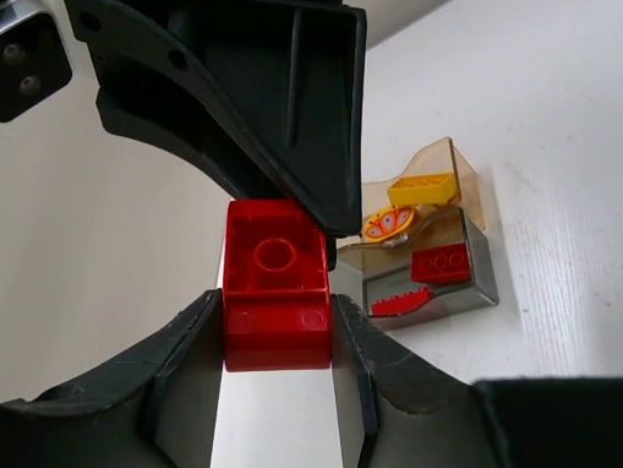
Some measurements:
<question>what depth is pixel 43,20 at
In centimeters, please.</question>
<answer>18.9</answer>
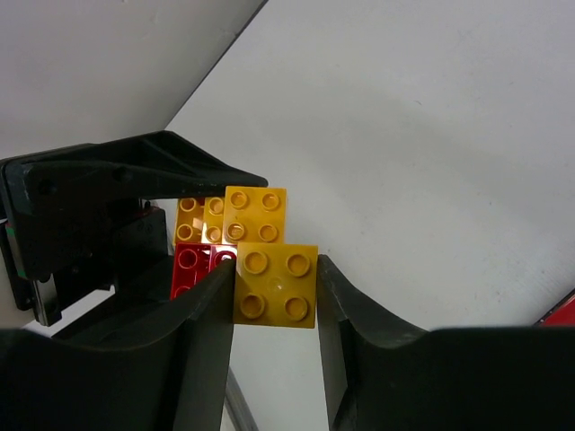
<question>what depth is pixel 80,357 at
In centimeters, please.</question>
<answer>4.2</answer>
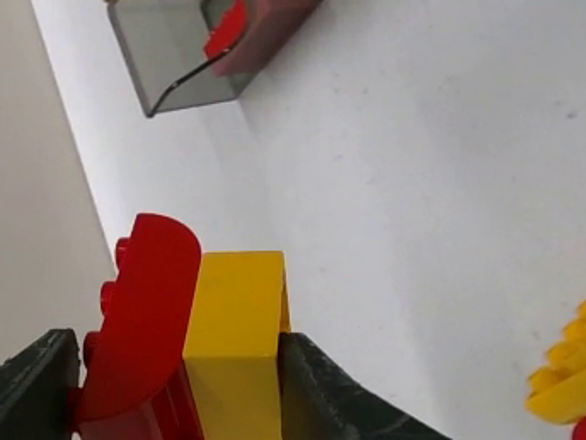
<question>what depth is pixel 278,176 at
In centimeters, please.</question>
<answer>41.3</answer>
